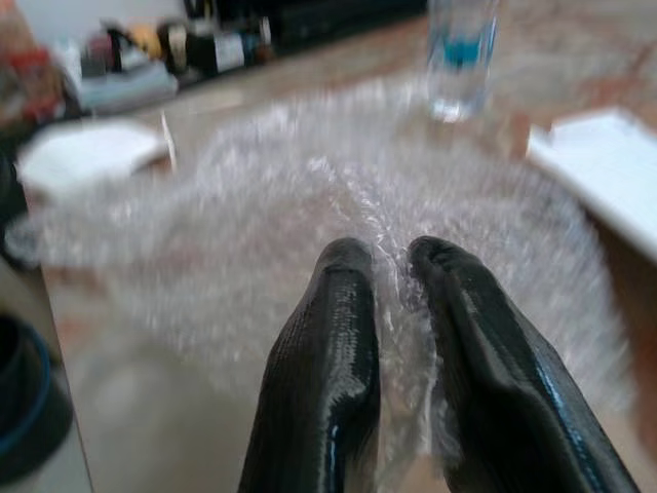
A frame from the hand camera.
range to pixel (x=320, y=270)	7.8 centimetres.
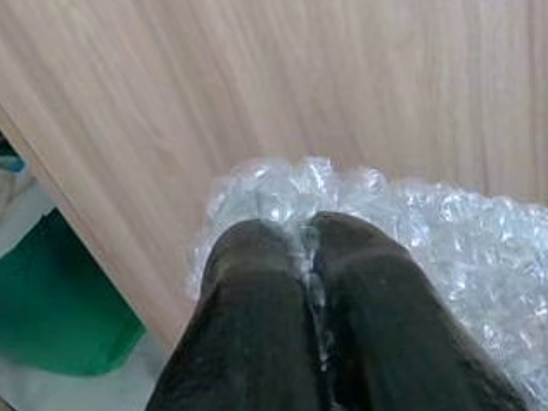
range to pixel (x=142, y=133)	55.4 centimetres.
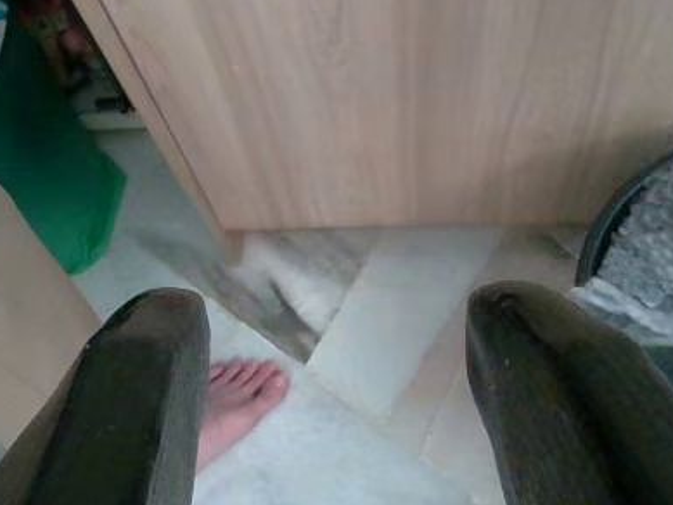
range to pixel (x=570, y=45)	50.5 centimetres.
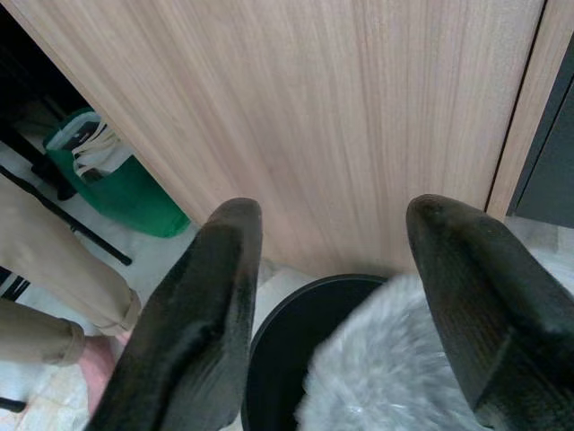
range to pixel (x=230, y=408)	7.2 centimetres.
